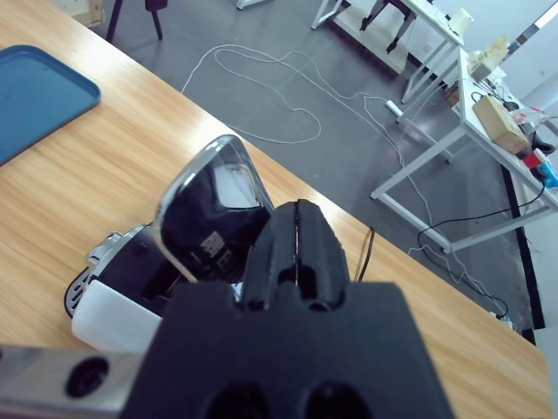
Question: How far from the camera would you say the spot at (261, 39) is, in metres? Round it. Tell me briefly.
Answer: Looks like 2.2 m.

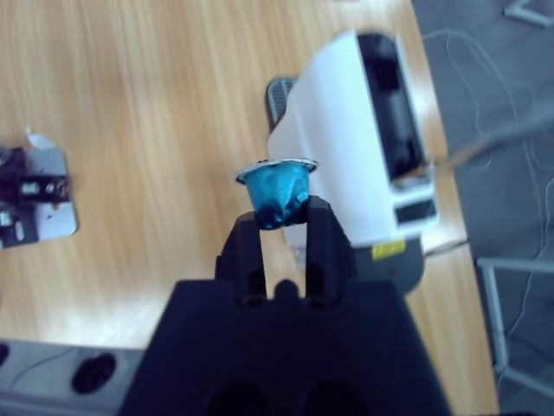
Question: How far from the camera would you say the small teal capsule @ (277, 186) is, in metres? Round it. Tell me briefly.
Answer: Looks like 0.1 m.

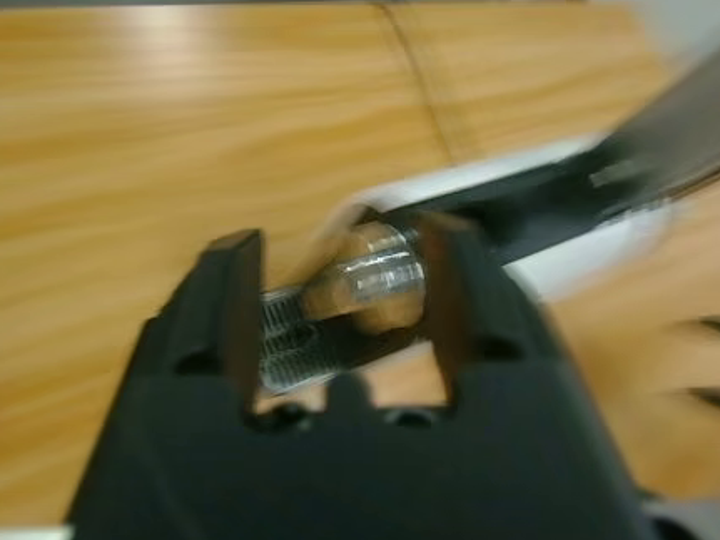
Question: How far from the camera would you say the drip tray @ (306, 331) is, in metres? Round it. Tell me briefly.
Answer: Looks like 0.4 m.

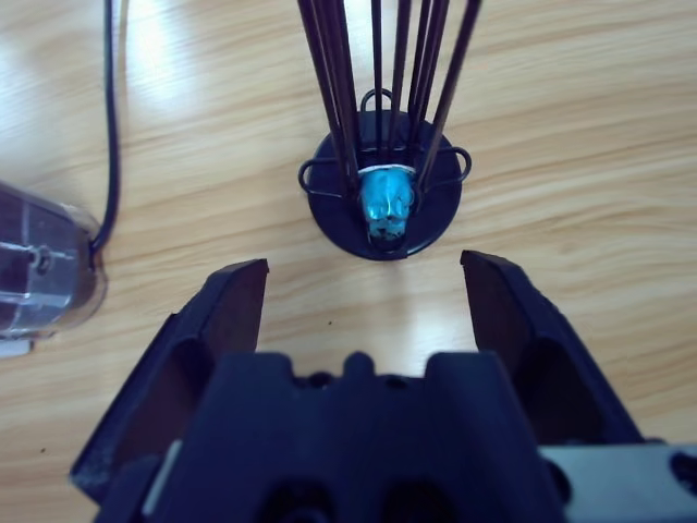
Question: How far from the camera would you say the spot at (681, 93) is, in metres? Round it. Tell me briefly.
Answer: Looks like 0.2 m.

